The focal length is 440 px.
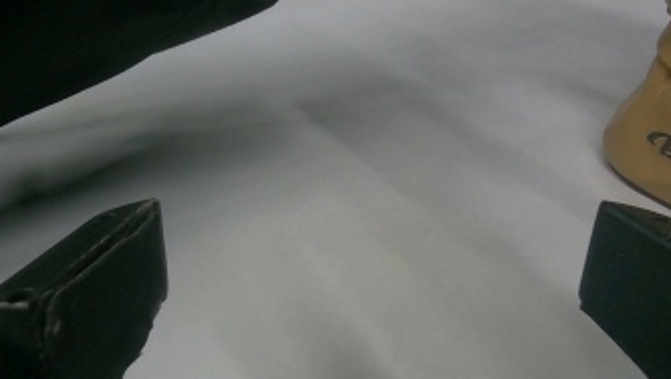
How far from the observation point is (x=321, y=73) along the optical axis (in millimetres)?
315

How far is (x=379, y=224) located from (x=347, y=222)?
16mm

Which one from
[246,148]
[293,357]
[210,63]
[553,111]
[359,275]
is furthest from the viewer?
[210,63]

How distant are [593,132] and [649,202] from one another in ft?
0.164

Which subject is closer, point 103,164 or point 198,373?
point 198,373

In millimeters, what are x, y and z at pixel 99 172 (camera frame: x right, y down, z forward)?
(-155, -11, 284)

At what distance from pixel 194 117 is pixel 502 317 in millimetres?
234

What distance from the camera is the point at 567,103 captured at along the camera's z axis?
24.9cm

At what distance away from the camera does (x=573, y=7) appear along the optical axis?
12.42 inches

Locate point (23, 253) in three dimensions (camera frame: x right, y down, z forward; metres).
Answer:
(-0.179, 0.036, 0.246)

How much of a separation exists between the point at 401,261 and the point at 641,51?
0.207 m

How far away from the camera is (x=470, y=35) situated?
1.032ft

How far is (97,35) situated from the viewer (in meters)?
0.186

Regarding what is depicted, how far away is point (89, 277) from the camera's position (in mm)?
61

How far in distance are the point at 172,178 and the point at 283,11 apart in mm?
208

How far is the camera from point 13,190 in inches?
11.32

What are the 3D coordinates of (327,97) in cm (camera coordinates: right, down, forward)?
(-0.5, -6.1, 29.3)

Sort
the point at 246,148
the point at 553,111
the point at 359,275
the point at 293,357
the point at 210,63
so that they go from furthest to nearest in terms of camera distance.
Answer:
the point at 210,63
the point at 246,148
the point at 553,111
the point at 359,275
the point at 293,357

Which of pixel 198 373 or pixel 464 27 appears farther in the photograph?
pixel 464 27

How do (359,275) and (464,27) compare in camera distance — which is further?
(464,27)

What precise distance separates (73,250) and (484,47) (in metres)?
0.296

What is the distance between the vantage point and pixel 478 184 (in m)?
0.220

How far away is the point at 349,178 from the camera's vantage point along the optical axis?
23.9cm
